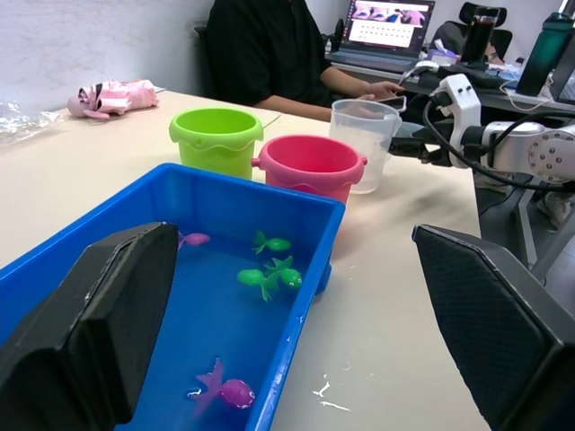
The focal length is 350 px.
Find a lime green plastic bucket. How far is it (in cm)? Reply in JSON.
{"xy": [216, 138], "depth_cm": 39.5}
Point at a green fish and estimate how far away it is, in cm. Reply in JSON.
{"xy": [276, 244], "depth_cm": 33.3}
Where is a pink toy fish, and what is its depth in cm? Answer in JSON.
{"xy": [236, 394], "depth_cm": 21.4}
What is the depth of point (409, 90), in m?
1.138
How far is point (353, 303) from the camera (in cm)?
31.9
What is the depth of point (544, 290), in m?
0.063
